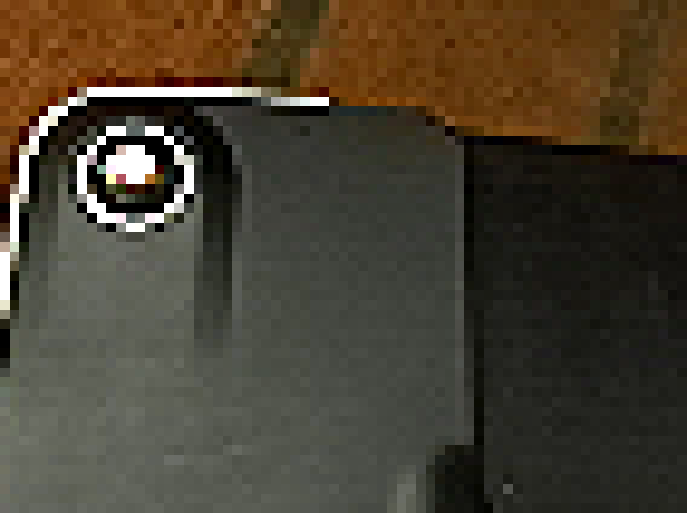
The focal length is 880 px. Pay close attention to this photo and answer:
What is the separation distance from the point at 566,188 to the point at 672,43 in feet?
1.406

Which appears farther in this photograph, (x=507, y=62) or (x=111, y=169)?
(x=507, y=62)

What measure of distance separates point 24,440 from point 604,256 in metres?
0.324

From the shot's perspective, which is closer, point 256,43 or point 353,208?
point 353,208

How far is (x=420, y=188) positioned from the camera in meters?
0.476

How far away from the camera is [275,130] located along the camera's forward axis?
47.2 cm

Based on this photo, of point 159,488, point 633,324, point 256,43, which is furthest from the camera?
point 256,43

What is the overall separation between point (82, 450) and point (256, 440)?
0.078m

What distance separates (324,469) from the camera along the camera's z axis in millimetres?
433

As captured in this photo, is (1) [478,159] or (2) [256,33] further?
(2) [256,33]

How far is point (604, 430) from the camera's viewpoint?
482mm

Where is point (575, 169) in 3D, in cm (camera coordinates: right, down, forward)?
(14.5, -5.4, 53.5)

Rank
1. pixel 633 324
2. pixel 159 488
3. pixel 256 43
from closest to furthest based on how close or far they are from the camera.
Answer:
pixel 159 488 < pixel 633 324 < pixel 256 43

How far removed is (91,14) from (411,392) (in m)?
0.476

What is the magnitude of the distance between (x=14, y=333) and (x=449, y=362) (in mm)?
207

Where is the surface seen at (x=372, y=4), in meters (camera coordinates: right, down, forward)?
(0.027, -0.232, 0.800)

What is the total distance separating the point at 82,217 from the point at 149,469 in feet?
0.408

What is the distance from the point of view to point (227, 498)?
0.427 metres

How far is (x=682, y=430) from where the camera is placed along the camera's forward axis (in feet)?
1.606

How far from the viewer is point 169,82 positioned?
2.454ft

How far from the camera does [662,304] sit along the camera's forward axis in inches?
20.20

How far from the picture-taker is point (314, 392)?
1.450ft

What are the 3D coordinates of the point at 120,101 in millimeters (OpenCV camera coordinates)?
(-113, -81, 469)
